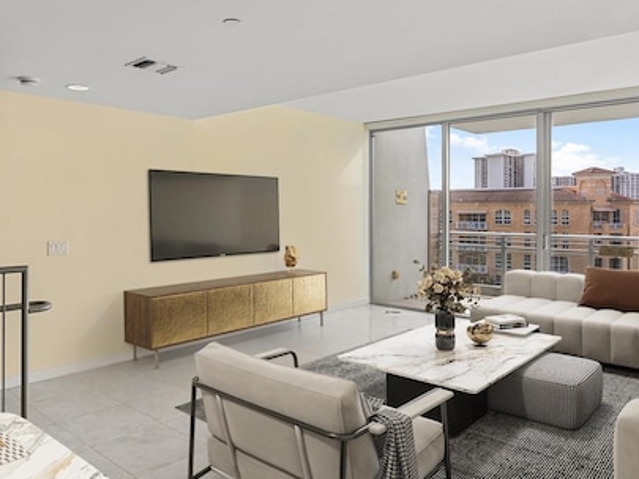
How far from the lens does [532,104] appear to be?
6414mm

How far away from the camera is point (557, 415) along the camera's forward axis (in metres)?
3.62

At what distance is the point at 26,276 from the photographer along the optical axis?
2.99 metres

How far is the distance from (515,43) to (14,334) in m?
4.10

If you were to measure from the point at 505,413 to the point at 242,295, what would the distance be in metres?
2.58

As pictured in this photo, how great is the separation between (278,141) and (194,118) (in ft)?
4.47

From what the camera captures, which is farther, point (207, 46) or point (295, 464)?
point (207, 46)

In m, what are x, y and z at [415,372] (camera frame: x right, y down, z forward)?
(0.56, 0.79, 3.37)

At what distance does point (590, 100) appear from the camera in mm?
6029

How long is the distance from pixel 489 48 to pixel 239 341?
3855 millimetres

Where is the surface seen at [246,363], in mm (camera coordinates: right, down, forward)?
(-312, 517, 2269)

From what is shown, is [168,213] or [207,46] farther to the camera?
[168,213]

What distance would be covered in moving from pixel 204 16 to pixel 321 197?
181 inches

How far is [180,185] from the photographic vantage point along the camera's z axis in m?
5.27

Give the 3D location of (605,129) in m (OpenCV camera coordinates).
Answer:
(3.11, -1.22, 6.19)

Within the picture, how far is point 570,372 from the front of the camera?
148 inches

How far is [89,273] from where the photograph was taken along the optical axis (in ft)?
15.0

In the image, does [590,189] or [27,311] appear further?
[590,189]

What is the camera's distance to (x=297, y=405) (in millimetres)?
2063

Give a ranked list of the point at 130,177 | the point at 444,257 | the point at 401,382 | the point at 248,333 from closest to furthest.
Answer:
the point at 401,382
the point at 130,177
the point at 248,333
the point at 444,257

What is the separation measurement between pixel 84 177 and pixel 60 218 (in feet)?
1.37

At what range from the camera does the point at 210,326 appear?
503cm

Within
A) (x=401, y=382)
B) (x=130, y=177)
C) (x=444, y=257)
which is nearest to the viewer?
(x=401, y=382)
